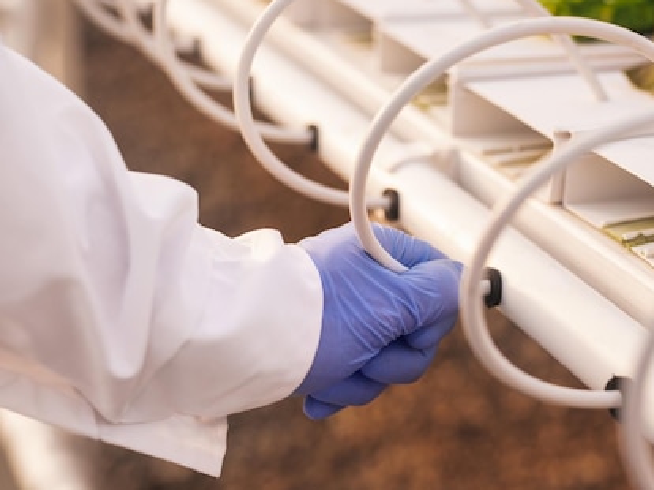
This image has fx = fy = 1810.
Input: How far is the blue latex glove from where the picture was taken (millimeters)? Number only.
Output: 941
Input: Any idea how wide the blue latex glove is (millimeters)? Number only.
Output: 106
